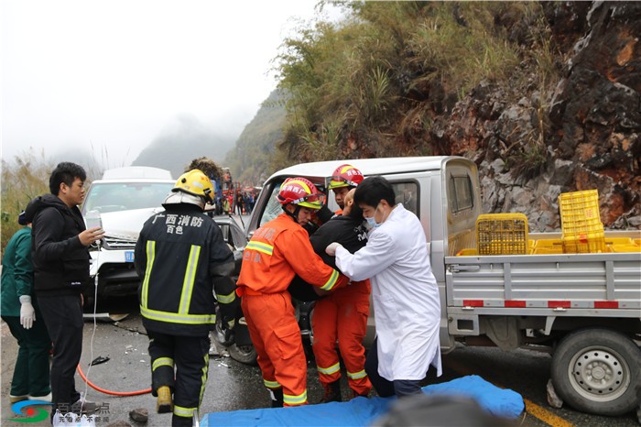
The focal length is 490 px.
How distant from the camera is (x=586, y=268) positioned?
12.0 feet

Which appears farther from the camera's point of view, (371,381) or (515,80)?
(515,80)

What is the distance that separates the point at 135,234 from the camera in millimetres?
7363

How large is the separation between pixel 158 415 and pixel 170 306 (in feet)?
5.28

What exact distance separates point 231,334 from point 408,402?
3727 millimetres

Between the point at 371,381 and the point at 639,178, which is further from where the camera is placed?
the point at 639,178

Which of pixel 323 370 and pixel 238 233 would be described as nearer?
pixel 323 370

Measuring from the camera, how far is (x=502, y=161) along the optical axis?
9180 millimetres

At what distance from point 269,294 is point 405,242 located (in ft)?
3.46

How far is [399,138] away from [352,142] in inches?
69.8

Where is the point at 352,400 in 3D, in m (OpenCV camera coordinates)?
(0.23, 1.38, 3.64)

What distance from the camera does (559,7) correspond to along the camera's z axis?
912 cm

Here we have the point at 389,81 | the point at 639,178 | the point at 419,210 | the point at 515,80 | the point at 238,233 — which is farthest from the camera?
the point at 389,81

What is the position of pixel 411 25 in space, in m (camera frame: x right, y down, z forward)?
(2.50, -5.17, 13.54)

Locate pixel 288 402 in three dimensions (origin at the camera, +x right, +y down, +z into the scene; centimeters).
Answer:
(-22, 133, 347)

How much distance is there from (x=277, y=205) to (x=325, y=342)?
1.79 metres

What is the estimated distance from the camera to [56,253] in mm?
3686

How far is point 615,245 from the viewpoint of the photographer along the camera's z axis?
4.43 meters

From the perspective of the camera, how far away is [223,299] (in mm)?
3367

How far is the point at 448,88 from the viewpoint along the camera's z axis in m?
11.3

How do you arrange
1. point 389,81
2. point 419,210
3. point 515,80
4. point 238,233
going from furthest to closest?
1. point 389,81
2. point 515,80
3. point 238,233
4. point 419,210

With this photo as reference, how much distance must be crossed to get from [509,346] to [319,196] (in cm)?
201

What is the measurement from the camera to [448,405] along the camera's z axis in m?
1.07
